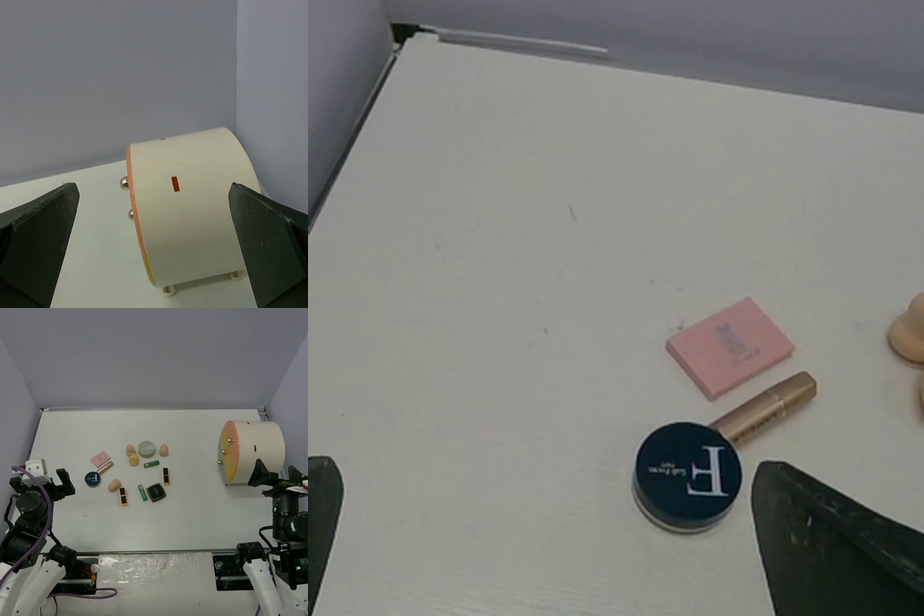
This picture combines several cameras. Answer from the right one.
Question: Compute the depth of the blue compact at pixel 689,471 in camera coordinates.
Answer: ~41.3 cm

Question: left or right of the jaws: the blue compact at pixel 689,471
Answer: Right

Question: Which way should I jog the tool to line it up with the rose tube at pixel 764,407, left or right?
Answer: Right

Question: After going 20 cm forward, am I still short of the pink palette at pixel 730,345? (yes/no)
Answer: Yes

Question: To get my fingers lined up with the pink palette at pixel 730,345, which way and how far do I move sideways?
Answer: Right by 11.3 cm

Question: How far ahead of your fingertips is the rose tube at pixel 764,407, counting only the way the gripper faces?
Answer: ~19.5 cm

